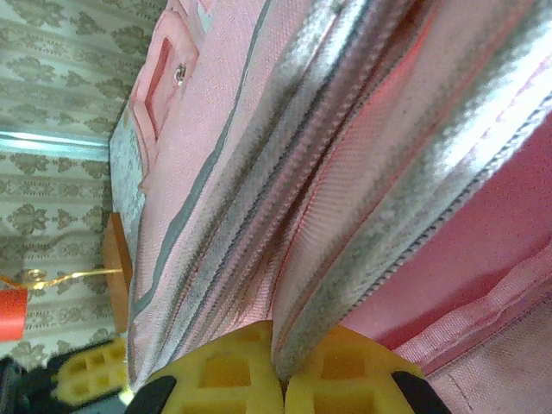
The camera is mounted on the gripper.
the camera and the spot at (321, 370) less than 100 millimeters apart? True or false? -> true
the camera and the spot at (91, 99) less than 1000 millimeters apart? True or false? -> true
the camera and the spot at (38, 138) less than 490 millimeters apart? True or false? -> false
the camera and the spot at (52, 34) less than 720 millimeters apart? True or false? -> true
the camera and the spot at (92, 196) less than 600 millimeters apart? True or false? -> false
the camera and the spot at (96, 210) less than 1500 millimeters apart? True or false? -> true
